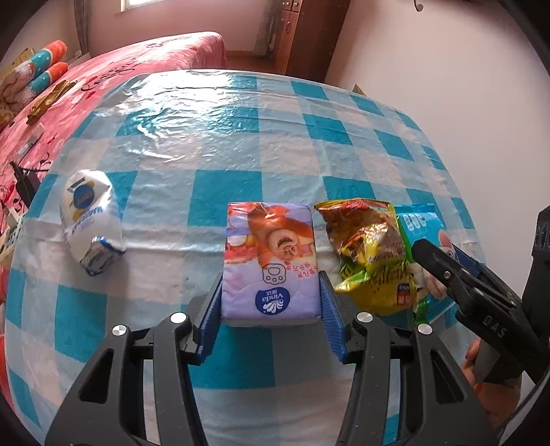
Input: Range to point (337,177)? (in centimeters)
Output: Approx. 19.3 cm
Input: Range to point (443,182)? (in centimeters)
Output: Approx. 24.5 cm
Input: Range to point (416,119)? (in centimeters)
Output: Approx. 55.4 cm
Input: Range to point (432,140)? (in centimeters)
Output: Approx. 50.4 cm
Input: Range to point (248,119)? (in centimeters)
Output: Approx. 21.7 cm
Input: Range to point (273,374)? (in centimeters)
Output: Approx. 10.5 cm
